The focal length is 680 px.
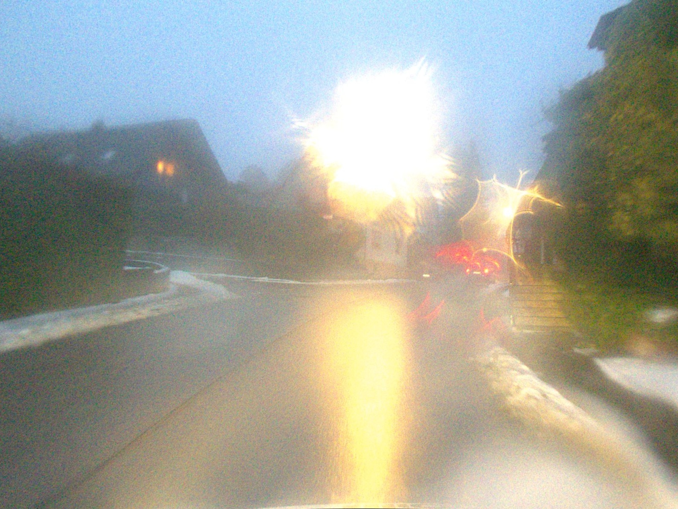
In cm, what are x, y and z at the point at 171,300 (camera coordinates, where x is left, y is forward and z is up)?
(445, 1835, -115)

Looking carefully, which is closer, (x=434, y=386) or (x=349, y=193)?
(x=434, y=386)

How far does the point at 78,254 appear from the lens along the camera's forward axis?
15.4 m

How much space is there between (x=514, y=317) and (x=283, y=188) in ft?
130

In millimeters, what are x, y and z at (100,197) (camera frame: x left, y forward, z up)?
(5635, 16371, 1275)

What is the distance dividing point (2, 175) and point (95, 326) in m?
3.10

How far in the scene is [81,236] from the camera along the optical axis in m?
15.5

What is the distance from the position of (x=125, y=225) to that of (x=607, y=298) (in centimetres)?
1154

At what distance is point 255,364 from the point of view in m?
9.67

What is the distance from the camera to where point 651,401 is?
24.8ft

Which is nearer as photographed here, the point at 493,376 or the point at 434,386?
the point at 434,386

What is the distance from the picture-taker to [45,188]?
1429 centimetres

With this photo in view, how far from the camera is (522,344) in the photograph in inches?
471

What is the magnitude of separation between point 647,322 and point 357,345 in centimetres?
473

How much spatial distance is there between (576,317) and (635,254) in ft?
7.90

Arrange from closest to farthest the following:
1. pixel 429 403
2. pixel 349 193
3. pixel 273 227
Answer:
pixel 429 403, pixel 273 227, pixel 349 193

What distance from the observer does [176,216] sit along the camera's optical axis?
38175 mm

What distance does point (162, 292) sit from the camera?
67.7 ft

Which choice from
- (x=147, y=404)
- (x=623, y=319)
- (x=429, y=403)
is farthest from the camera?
(x=623, y=319)

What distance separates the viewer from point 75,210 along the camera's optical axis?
1524 cm

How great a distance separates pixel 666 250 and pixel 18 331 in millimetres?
10559

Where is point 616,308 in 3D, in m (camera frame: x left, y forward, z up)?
(-4.17, 10.14, -0.78)

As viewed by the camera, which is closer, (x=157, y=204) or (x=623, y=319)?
(x=623, y=319)
